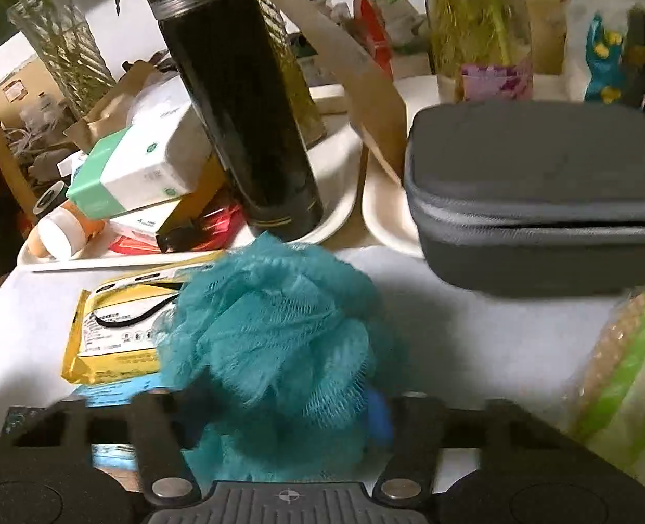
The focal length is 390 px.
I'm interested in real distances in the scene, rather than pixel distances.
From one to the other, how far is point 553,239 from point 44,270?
483mm

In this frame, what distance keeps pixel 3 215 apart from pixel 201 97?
24.58 inches

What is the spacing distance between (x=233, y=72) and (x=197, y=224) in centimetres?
14.3

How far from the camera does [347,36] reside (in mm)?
271

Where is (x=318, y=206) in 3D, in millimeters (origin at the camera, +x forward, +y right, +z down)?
(303, -3, -43)

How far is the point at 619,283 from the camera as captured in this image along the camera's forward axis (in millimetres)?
173

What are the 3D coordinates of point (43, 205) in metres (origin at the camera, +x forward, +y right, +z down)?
(0.401, -0.352, -0.078)

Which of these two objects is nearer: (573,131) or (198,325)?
(198,325)

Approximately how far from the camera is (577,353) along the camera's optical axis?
0.609ft

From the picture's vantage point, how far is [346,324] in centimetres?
13.1

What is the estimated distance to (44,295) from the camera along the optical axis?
34.1 centimetres

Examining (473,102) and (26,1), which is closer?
(473,102)

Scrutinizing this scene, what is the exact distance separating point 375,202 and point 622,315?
7.58 inches

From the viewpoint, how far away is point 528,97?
0.32 meters

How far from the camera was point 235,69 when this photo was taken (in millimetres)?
211

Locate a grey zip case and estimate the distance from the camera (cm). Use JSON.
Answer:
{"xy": [553, 193], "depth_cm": 16.3}

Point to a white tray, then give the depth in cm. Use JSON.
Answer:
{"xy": [335, 212], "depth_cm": 29.7}

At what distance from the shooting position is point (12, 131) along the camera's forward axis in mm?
947

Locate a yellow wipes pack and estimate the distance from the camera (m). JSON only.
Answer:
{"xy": [117, 332], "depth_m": 0.228}

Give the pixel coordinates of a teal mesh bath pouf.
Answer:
(278, 328)

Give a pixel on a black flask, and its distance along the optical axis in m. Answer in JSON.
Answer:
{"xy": [241, 94], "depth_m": 0.224}

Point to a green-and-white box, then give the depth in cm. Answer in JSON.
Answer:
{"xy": [137, 171], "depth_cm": 28.9}

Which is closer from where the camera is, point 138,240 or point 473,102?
point 473,102
